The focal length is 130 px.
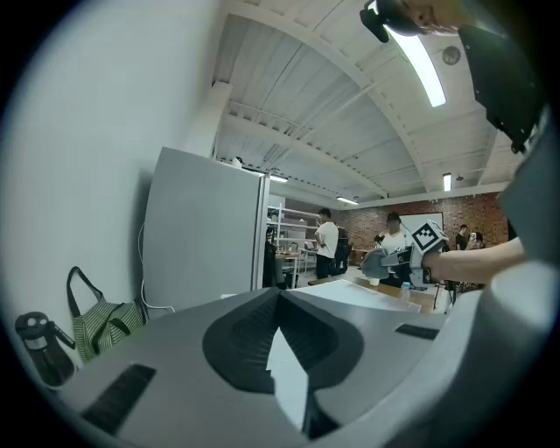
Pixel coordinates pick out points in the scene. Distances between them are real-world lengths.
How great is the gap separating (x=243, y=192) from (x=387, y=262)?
0.66 metres

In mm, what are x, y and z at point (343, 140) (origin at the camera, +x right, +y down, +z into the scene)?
(1255, -1631, 2218)

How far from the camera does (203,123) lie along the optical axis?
3.412 ft

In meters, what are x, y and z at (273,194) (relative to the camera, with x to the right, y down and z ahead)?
(-0.234, -0.987, 4.582)

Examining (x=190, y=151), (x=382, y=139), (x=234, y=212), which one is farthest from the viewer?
(x=382, y=139)

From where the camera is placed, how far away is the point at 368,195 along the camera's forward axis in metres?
4.70

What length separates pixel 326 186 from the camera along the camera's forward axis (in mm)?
4693

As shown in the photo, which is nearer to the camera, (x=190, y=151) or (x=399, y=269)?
(x=399, y=269)

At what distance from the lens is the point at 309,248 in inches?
171.15

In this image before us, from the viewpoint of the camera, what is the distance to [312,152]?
2.55 metres

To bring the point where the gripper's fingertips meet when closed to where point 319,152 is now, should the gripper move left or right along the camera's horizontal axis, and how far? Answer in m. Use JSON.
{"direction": "right", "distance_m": 0.862}

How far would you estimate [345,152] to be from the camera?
259.4 centimetres

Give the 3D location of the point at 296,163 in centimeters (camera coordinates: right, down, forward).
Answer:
(42.8, -158.2, 331.4)

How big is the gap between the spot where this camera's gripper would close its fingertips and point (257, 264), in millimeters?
613

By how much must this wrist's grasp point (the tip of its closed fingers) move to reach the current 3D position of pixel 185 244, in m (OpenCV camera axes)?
(-0.414, 0.041, 0.380)

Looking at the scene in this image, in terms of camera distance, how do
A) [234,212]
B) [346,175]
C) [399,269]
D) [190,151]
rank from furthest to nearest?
[346,175]
[190,151]
[234,212]
[399,269]

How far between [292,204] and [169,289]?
476.4 centimetres

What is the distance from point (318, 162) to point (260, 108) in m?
1.98

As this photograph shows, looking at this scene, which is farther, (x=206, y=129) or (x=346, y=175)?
(x=346, y=175)

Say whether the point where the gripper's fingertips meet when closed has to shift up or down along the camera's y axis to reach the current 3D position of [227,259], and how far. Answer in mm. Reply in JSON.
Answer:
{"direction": "down", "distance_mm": 126}

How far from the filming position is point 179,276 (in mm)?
470

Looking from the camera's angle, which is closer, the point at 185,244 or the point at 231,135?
the point at 185,244

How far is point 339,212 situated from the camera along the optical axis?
5.71 m

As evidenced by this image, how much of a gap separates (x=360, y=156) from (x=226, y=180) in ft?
10.58

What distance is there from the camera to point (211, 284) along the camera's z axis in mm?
552

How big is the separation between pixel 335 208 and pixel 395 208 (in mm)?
2301

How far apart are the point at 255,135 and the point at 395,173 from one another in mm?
3892
